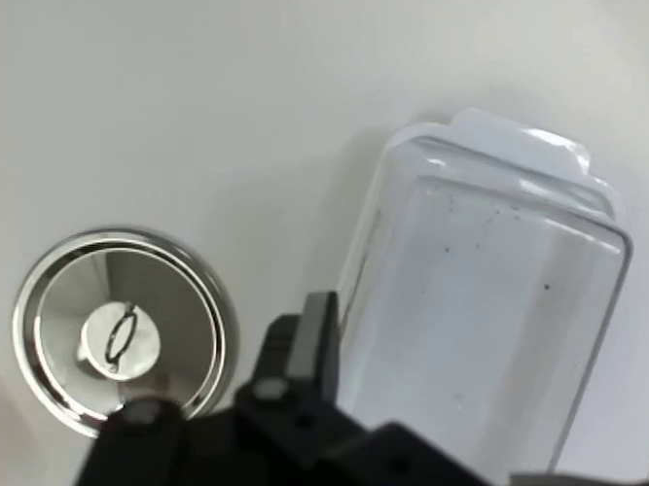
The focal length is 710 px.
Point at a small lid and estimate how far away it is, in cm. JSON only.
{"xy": [121, 323], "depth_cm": 31.6}
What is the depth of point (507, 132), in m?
0.296
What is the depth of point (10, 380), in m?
0.330
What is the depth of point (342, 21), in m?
0.295
